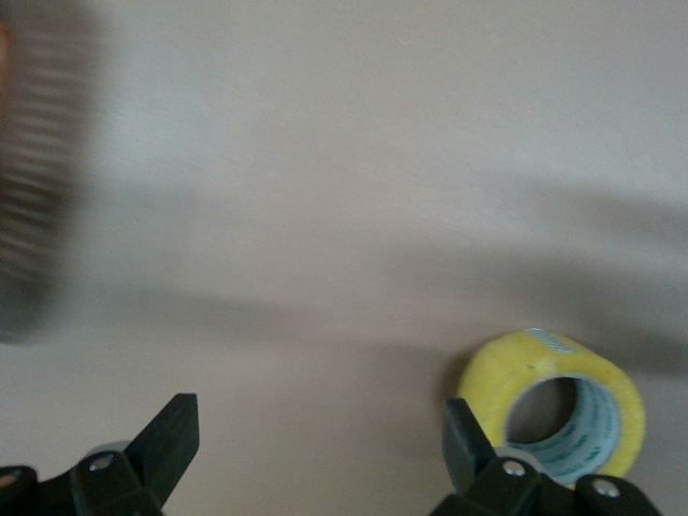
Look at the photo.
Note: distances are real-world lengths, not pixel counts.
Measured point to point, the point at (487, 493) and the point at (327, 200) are 21.8cm apart.
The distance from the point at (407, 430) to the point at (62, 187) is 29.5cm.
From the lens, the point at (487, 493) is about 9.4cm away.
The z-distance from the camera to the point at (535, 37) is 27.4cm.
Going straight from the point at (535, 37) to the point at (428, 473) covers 31.8cm.
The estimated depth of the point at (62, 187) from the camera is 27.7cm.
